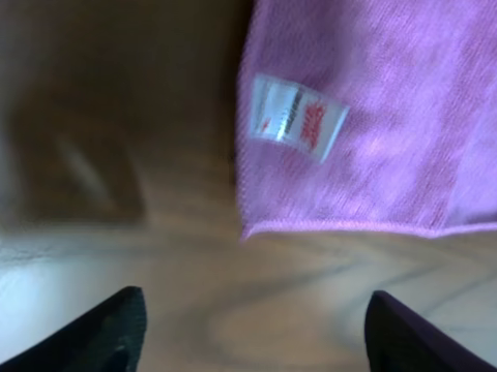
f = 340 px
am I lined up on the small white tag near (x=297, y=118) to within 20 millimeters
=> No.
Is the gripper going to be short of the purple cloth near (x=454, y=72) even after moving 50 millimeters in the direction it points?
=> Yes.
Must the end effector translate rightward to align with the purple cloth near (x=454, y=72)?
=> Yes.
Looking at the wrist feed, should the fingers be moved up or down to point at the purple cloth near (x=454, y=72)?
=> Up.
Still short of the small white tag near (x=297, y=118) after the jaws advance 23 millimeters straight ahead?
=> Yes.
